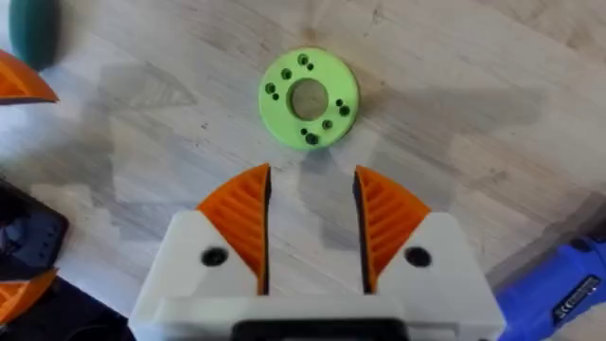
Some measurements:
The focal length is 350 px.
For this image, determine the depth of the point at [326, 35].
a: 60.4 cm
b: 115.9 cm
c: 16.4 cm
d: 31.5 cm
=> d: 31.5 cm
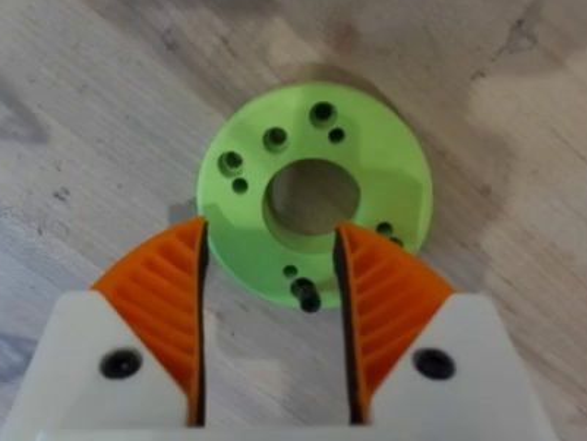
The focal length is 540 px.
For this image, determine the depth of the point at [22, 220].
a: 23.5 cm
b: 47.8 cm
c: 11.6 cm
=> a: 23.5 cm
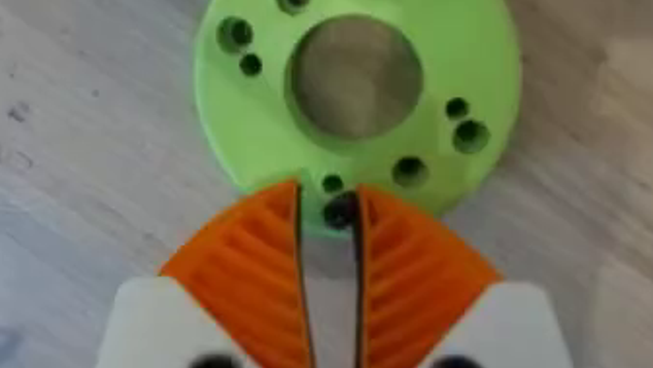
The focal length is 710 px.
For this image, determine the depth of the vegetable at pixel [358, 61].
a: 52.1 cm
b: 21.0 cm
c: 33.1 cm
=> b: 21.0 cm
